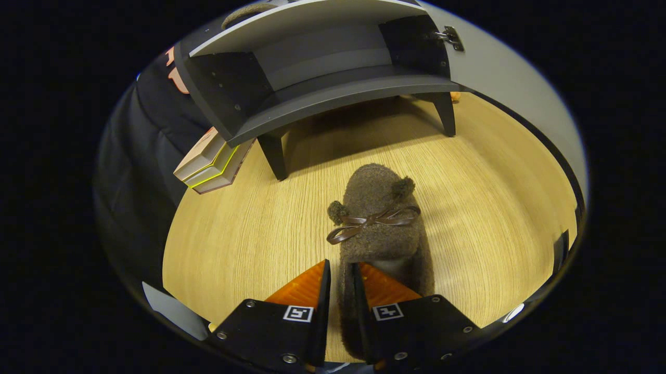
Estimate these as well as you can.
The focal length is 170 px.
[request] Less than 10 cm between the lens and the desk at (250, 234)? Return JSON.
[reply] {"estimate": false}
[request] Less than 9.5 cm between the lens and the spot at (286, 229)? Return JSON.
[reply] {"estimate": false}
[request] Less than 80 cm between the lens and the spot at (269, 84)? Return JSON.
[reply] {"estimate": true}
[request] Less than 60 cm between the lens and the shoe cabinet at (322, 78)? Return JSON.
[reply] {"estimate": true}
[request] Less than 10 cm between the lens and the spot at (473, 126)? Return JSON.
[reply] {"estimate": false}
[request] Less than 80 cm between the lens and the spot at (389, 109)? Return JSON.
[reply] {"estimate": true}
